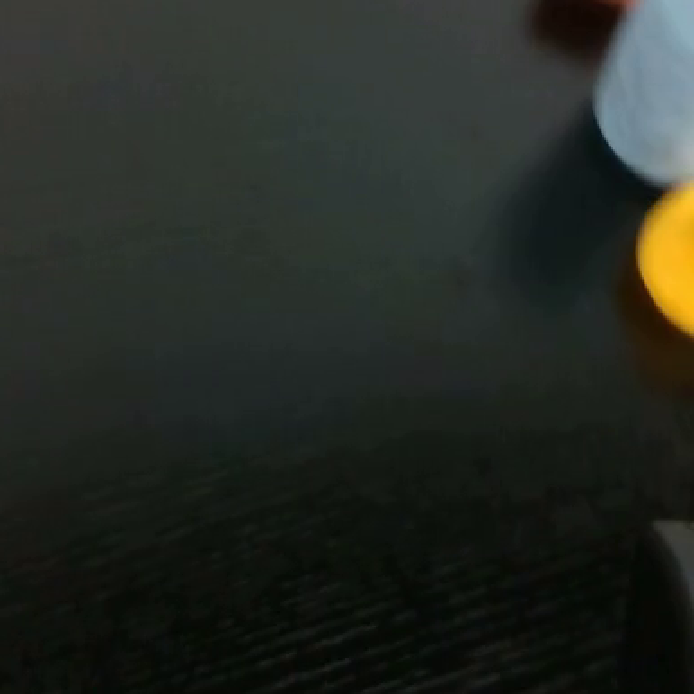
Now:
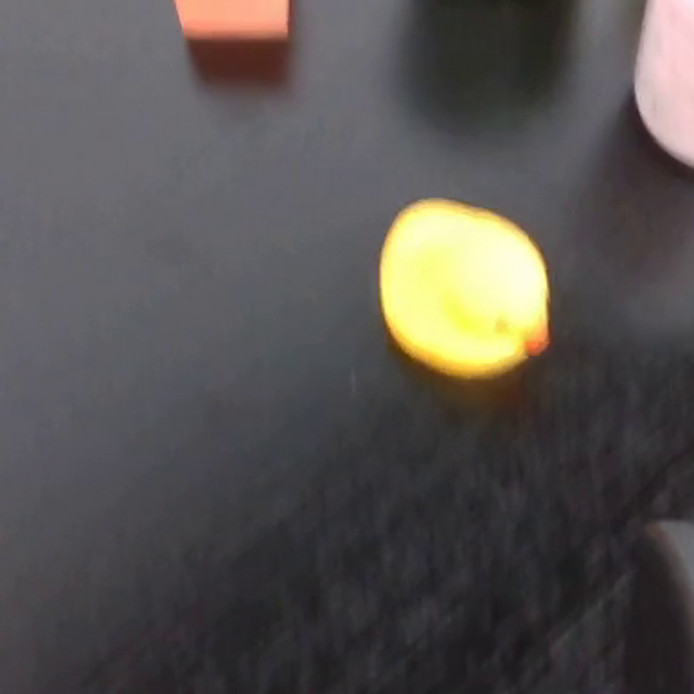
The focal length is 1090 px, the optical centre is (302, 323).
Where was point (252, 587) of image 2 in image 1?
[447, 423]
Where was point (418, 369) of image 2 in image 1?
[646, 314]
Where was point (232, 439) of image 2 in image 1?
[468, 303]
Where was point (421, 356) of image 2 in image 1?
[653, 306]
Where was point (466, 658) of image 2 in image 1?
[612, 555]
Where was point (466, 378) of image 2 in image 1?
[686, 339]
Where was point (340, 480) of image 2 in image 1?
[550, 373]
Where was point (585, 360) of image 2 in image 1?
out of view
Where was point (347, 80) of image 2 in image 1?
hidden
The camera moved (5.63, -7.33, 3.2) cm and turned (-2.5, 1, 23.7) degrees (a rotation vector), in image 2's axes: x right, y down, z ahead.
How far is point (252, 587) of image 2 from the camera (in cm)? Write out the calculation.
Same point in image 1: (447, 423)
Lens distortion: small
Corrected for the turn = (447, 423) rotated by (2.5, -1, -23.7) degrees = (446, 314)
Parallax in y = 314 - 587 = -273 px
Pixels from centre = 314 - 323 = -9 px
Depth = (focal length · move down - pixels from centre · move ahead) / parallax = (1090 · (-7.33) - (-9) · 3.2) / (-273) = (-7989.7 - (-28.8)) / (-273) = -7960.9 / (-273) = 29.2 cm
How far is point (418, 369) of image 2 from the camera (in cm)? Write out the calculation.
Same point in image 1: (646, 314)
Lens distortion: small
Corrected for the turn = (646, 314) rotated by (2.5, -1, -23.7) degrees = (585, 134)
Parallax in y = 134 - 369 = -235 px
Pixels from centre = 134 - 323 = -189 px
Depth = (focal length · move down - pixels from centre · move ahead) / parallax = (1090 · (-7.33) - (-189) · 3.2) / (-235) = (-7989.7 - (-604.8)) / (-235) = -7384.9 / (-235) = 31.4 cm
